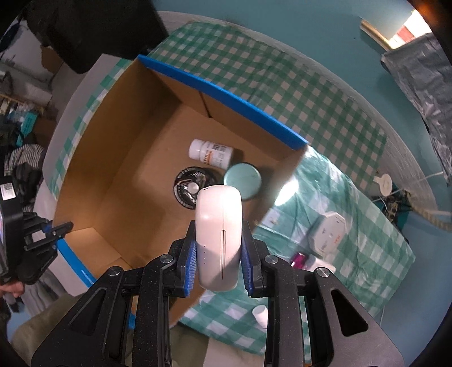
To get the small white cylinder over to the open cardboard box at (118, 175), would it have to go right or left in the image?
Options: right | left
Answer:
left
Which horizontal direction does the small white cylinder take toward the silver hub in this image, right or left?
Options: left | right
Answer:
left
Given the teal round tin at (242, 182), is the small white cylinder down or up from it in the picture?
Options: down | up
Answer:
down
